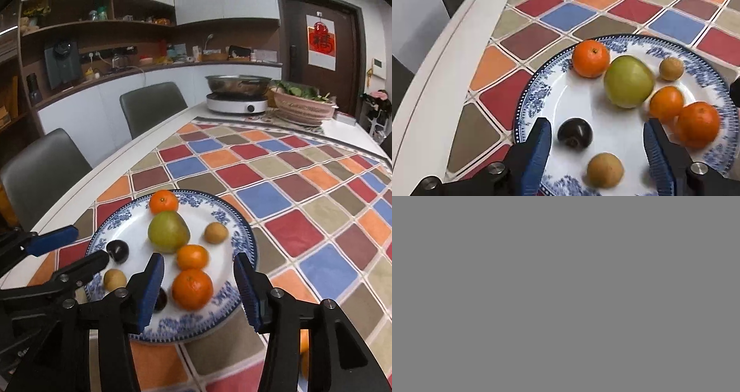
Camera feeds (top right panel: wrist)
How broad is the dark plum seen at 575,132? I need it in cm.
~2.9 cm
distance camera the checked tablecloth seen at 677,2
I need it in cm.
~38.3 cm
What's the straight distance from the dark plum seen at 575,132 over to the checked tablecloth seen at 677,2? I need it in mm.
~297 mm
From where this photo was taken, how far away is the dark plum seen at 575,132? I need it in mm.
~188 mm
